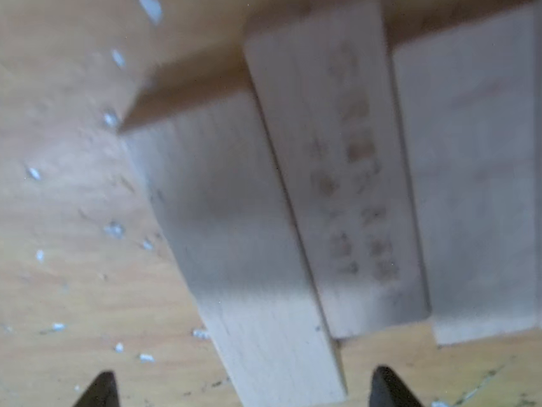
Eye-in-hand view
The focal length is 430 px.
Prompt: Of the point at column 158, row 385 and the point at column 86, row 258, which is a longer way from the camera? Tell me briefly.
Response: The point at column 158, row 385 lies farther out.

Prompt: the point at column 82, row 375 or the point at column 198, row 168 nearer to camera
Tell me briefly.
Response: The point at column 198, row 168 is closer.

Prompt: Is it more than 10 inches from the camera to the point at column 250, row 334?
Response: No

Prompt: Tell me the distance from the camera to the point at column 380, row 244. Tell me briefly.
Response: About 3.8 inches.

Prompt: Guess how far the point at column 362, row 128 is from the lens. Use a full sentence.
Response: The camera is 3.2 inches from the point at column 362, row 128.

